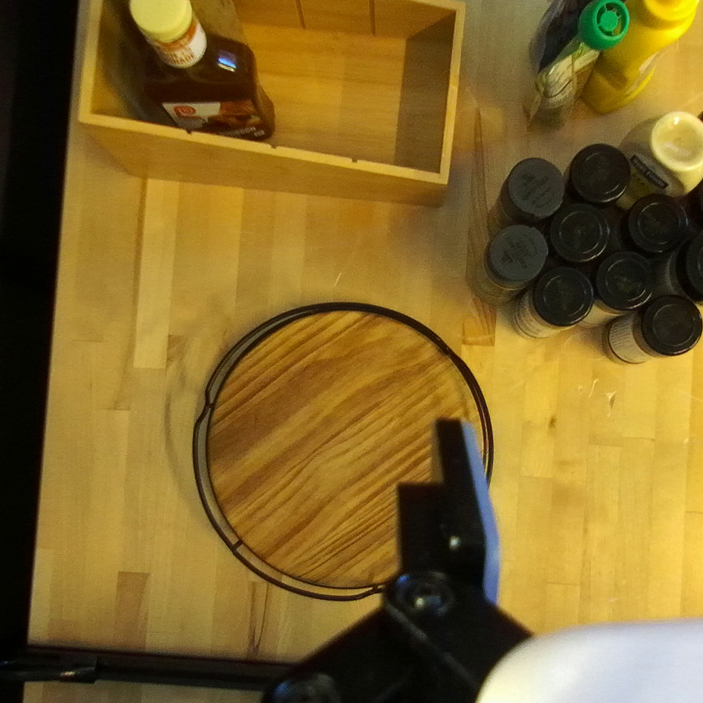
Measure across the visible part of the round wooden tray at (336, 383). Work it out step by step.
Real size ≈ 24.5 cm
Edges: (230, 549), (432, 333)
Size in pixels = √((432 - 230)² + (549 - 333)²) = 296 px
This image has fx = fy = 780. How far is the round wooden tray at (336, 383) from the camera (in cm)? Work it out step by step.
Depth = focal length × real size / size in pixels = 780 × 24.5 / 296 = 64.6 cm
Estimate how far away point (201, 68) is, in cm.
52.4
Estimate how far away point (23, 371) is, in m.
0.89
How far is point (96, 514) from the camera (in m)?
0.67
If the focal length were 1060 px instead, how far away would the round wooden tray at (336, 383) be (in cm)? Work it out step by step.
Depth = focal length × real size / size in pixels = 1060 × 24.5 / 296 = 87.7 cm
